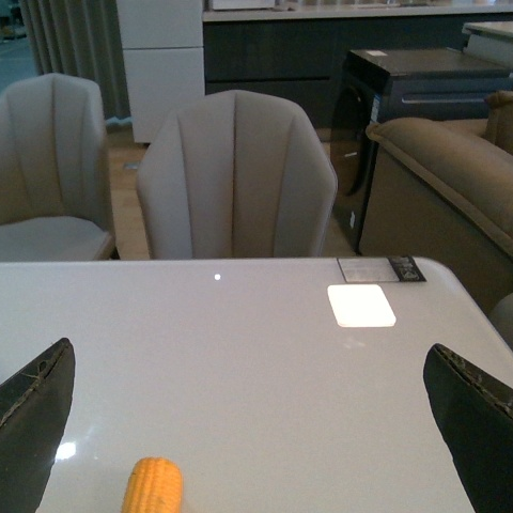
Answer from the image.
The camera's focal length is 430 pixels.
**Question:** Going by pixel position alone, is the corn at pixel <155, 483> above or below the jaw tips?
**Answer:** below

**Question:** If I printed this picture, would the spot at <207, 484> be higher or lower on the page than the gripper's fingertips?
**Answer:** lower

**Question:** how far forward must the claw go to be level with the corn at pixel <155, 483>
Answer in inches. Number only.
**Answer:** 5.8

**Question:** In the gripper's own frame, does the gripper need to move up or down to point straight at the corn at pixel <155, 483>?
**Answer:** down

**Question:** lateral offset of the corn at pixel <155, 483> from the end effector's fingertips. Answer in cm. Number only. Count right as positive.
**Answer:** -6.0

